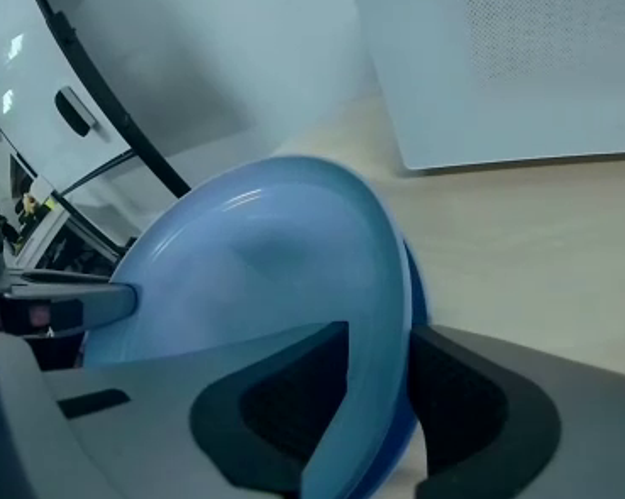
What's the camera's distance to the spot at pixel (453, 141)? Round it. Tell me briefly.
Answer:
Around 0.16 m.
Quick one: depth of the spot at pixel (485, 134)? Round it. Tell me briefly.
Answer:
Looks like 0.14 m.
Depth of the spot at pixel (525, 247) from the viewer? Round it. Tell me briefly.
Answer:
Looks like 0.13 m.
